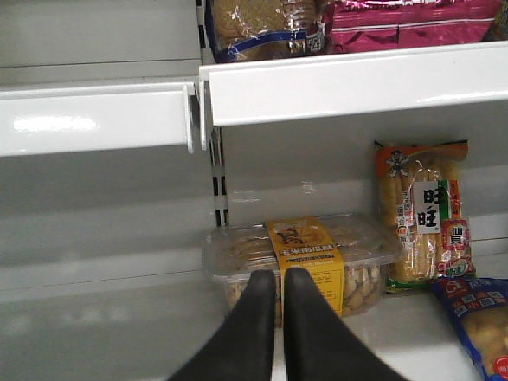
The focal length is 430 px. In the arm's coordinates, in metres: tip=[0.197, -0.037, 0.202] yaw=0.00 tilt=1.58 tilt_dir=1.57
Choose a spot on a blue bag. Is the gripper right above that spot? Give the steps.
Blue bag: at (502, 332)
Going straight down, the gripper lands at: (276, 303)
Error right in the image ≈ 0.220 m
Error up in the image ≈ 0.253 m, after correcting for the viewing angle (in raw pixels, the point is below the landing spot)
Image right, in the arm's axes = (cos(yaw), sin(yaw)) = (cos(0.00), sin(0.00)) = (1.000, 0.000)
Image up, in the arm's axes = (-sin(yaw), cos(yaw)) = (0.000, 1.000)
Move = error right × image right + error up × image up = 0.220 × (1.000, 0.000) + 0.253 × (0.000, 1.000) = (0.220, 0.253) m
Target = tip + move = (0.197, -0.037) + (0.220, 0.253) = (0.417, 0.216) m
Length of the move = √(0.220² + 0.253²) = 0.335 m
Lined up (within 0.02 m)? 0.335 ≥ 0.02, so no
